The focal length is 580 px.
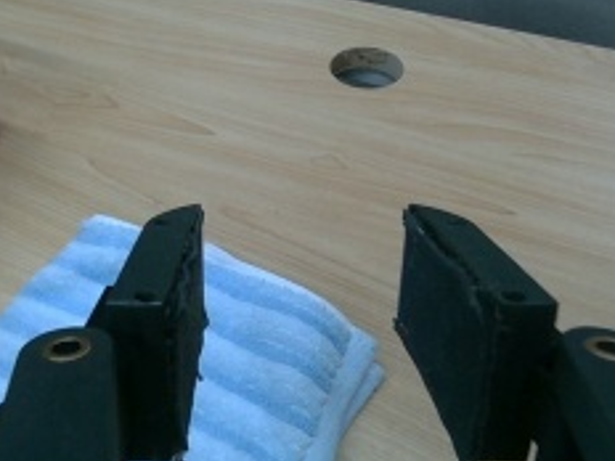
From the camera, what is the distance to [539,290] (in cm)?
7.6

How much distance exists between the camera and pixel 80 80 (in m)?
0.38

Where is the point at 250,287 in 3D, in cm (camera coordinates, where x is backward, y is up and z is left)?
(-24.3, -2.4, 2.4)

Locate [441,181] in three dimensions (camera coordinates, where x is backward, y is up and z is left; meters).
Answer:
(-0.319, 0.027, -0.072)

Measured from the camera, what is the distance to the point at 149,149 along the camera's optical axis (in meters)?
0.33

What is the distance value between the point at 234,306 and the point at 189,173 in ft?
0.36

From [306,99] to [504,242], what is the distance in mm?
151

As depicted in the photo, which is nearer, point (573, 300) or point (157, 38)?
point (573, 300)

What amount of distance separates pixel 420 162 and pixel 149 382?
10.77 inches

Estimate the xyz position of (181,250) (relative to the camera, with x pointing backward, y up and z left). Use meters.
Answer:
(-0.086, -0.003, 0.019)

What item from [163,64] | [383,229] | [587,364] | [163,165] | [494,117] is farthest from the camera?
[163,64]

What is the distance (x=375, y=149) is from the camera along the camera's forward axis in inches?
13.16

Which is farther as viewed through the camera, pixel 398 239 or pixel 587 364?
pixel 398 239

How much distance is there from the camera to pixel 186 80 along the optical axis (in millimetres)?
377

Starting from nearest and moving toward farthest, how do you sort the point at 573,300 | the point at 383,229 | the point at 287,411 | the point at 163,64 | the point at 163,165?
the point at 287,411 → the point at 573,300 → the point at 383,229 → the point at 163,165 → the point at 163,64

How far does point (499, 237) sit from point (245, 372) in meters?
0.15

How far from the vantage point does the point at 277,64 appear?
15.35 inches

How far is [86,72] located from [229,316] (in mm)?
239

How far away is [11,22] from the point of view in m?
0.43

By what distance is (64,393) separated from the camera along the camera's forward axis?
0.06 m

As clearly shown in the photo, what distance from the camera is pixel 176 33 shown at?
417mm

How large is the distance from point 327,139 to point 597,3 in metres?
1.53
